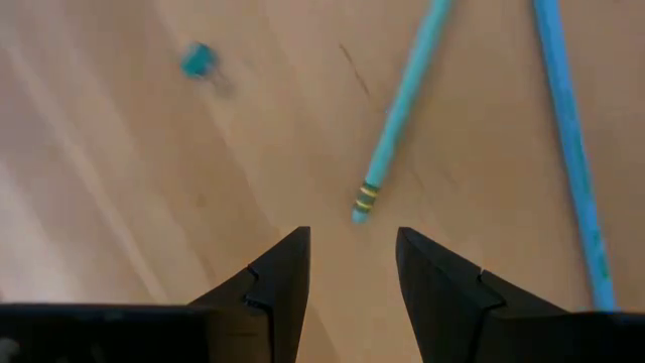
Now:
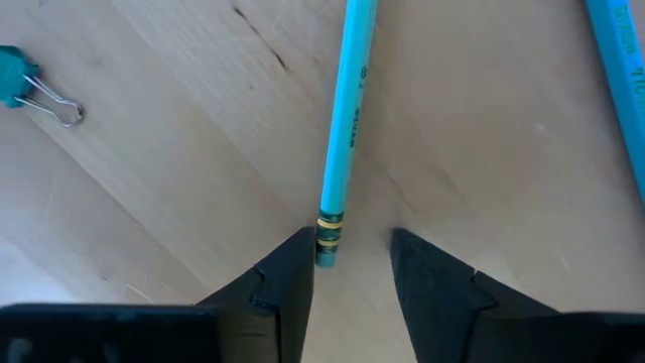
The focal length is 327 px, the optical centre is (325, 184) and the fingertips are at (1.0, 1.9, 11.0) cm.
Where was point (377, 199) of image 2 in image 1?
[403, 187]
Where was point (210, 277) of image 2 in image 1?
[278, 220]
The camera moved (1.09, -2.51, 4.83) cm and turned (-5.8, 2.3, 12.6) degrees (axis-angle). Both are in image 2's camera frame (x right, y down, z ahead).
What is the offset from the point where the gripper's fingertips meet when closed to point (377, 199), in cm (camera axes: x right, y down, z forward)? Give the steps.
In image 1: (403, 187)
Lens distortion: small
With the camera's turn undone = (403, 187) rotated by (5.8, -2.3, -12.6) degrees = (385, 139)
Shift in y = 139 − 199 = -60 px
Pixels from centre = 139 − 184 = -45 px
Depth = (focal length × move down − pixels from centre × move ahead) ÷ shift = (327 × (-2.51) − (-45) × 4.83) ÷ (-60) = (-820.77 − (-217.35)) ÷ (-60) = -603.42 ÷ (-60) = 10.1 cm
Right of the camera = (x − centre x) × depth ÷ focal length = (377 − 325) × 10.1 ÷ 327 = 1.6 cm
Down from the camera = (y − centre y) × depth ÷ focal length = (199 − 184) × 10.1 ÷ 327 = 0.5 cm
From the fingertips = (right, down, depth) − fingertips = (1.6, 0.5, 10.1) − (1.0, 1.9, 11.0) = (0.6, -1.4, -0.9) cm
Between the fingers? maybe
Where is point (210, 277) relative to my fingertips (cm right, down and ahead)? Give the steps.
In image 1: (278, 220)
Lens distortion: small
With the camera's turn undone = (278, 220) rotated by (5.8, -2.3, -12.6) degrees = (270, 198)
Shift in y = 198 − 277 = -79 px
Pixels from centre = 198 − 184 = 14 px
Depth = (focal length × move down − pixels from centre × move ahead) ÷ shift = (327 × (-2.51) − 14 × 4.83) ÷ (-79) = (-820.77 − 67.62) ÷ (-79) = -888.39 ÷ (-79) = 11.2 cm
Right of the camera = (x − centre x) × depth ÷ focal length = (210 − 325) × 11.2 ÷ 327 = -3.9 cm
Down from the camera = (y − centre y) × depth ÷ focal length = (277 − 184) × 11.2 ÷ 327 = 3.2 cm
From the fingertips = (right, down, depth) − fingertips = (-3.9, 3.2, 11.2) − (1.0, 1.9, 11.0) = (-4.9, 1.3, 0.2) cm
Between the fingers? no
